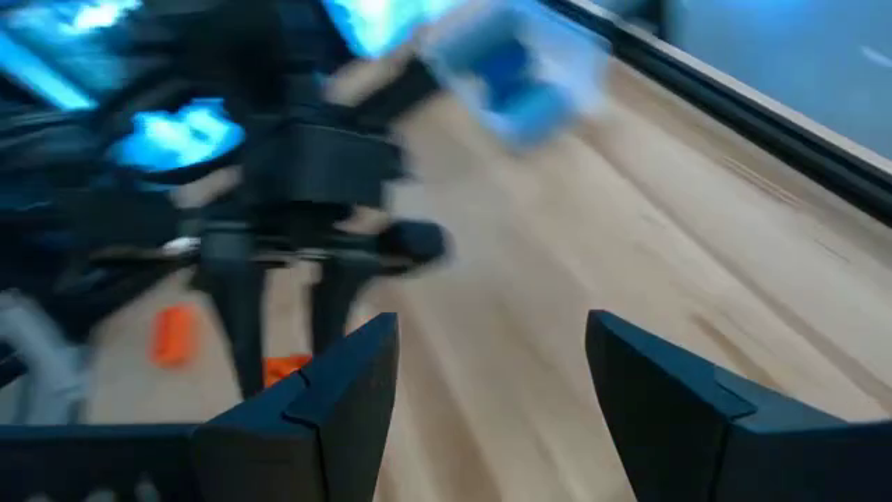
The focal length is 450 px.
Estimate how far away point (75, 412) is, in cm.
52.7
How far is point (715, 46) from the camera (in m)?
1.620
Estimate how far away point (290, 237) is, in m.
0.221
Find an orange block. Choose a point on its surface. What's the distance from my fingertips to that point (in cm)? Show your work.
Where the fingertips would meet: at (498, 329), depth ~ 10.9 cm
Orange block: at (174, 340), depth ~ 49.5 cm
Ahead = object depth - fingertip depth = 49.5 - 10.9 = 38.6 cm
Right of the fingertips ~ -32.0 cm
Down from the fingertips ~ 8.0 cm
Distance = sqrt(ahead**2 + right**2 + down**2) = sqrt(38.6**2 + (-32.0)**2 + 8.0**2) = 50.8 cm
